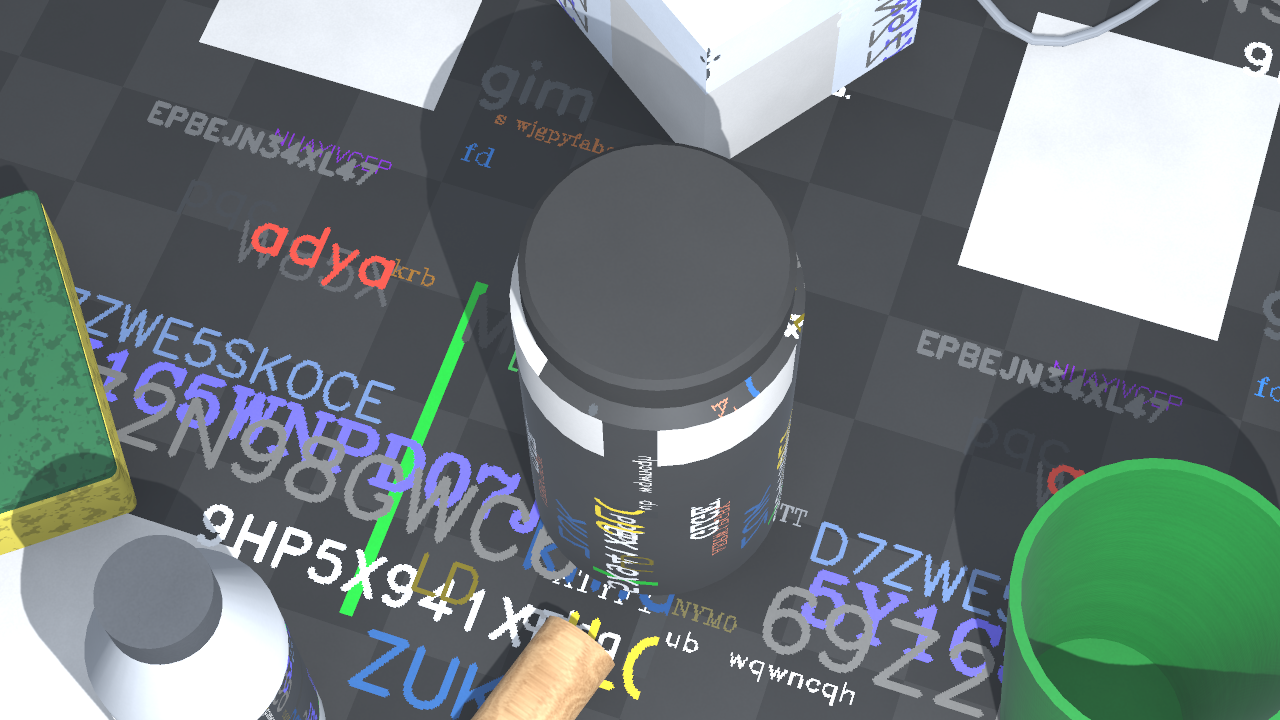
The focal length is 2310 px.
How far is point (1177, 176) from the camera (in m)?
0.769
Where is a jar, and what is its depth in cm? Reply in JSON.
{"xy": [657, 363], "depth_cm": 57.3}
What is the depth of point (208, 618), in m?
0.575
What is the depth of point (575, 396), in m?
0.589
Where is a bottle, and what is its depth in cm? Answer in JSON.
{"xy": [192, 639], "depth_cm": 57.4}
